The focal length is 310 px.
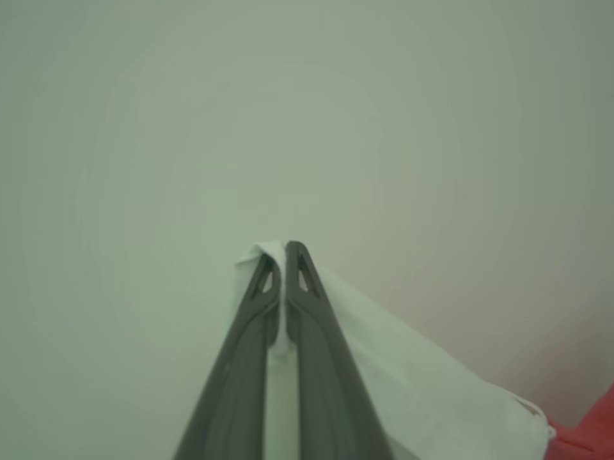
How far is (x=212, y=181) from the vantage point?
287mm

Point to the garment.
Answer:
(432, 384)

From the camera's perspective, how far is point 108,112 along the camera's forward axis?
26.1 centimetres

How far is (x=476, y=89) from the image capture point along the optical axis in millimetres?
355

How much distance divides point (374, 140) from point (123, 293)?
0.955 feet

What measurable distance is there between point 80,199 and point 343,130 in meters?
0.254

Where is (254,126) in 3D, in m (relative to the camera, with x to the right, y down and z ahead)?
(-0.050, -0.098, 0.293)

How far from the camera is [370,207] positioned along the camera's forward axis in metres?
0.349

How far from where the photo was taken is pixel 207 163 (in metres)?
0.283

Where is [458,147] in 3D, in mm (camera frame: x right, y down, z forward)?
(168, -91, 363)

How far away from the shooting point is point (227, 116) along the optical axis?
0.285 m

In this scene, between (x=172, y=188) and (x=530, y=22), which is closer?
(x=172, y=188)

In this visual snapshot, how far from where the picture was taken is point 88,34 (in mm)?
258

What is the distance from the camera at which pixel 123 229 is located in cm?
26.6

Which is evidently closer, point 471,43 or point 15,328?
point 15,328

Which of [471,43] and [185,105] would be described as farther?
[471,43]

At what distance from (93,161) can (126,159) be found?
0.028m

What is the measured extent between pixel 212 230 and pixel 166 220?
44 millimetres
